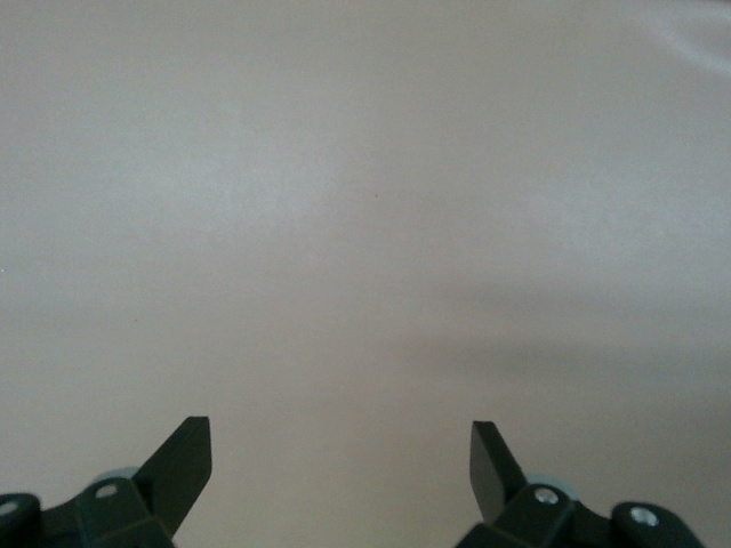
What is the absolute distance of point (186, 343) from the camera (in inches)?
24.61

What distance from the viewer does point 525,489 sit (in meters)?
0.108

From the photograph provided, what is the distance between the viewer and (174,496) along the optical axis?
12.4cm

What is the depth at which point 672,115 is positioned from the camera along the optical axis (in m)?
0.592

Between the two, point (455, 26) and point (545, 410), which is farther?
point (545, 410)

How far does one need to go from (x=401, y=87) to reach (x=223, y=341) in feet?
1.403

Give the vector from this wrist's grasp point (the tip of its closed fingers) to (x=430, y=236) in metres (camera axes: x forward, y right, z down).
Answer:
(0.445, 0.094, -0.120)

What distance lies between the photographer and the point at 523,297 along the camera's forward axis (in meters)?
0.617

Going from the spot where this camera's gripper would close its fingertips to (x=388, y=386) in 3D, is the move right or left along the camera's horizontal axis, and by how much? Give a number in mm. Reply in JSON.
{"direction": "right", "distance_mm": 39}

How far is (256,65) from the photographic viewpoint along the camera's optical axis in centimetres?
58.8

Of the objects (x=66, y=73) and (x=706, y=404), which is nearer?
(x=66, y=73)

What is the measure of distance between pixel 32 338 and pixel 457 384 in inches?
23.97

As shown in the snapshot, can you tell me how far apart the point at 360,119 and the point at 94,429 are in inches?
22.99

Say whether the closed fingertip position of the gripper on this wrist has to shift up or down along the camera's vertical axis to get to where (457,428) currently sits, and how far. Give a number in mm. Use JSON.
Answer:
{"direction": "down", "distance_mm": 154}

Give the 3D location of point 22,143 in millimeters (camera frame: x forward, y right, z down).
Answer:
(598, -473, -185)

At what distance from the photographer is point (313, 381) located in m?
0.630

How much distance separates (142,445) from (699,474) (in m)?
0.814

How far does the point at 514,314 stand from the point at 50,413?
0.681m

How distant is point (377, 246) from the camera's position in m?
0.611

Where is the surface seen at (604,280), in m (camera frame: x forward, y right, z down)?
(0.615, 0.329, 0.002)

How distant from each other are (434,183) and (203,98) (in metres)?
0.331

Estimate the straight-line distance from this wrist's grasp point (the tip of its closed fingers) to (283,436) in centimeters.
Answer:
51.5

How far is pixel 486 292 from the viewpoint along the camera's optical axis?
61.7 centimetres

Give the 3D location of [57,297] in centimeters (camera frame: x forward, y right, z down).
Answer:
(61.9, -44.0, 2.6)
